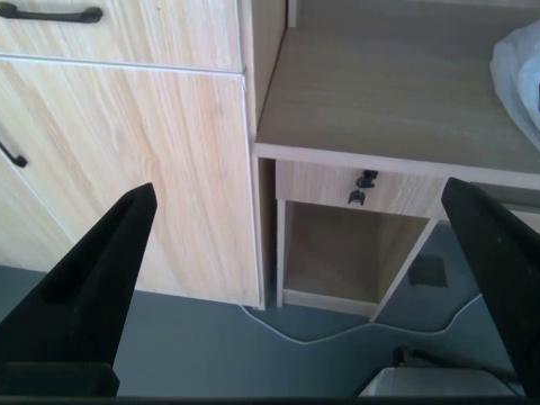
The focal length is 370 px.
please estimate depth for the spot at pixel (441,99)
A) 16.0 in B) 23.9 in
B) 23.9 in

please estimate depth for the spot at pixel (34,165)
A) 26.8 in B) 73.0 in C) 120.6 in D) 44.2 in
A) 26.8 in

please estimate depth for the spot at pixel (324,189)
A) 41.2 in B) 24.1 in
B) 24.1 in

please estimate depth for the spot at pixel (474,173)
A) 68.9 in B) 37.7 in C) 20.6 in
C) 20.6 in

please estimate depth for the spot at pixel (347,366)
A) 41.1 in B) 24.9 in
A) 41.1 in

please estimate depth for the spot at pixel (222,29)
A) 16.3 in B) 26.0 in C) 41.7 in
A) 16.3 in

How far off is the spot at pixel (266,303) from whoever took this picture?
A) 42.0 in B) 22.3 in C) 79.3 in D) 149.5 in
A) 42.0 in

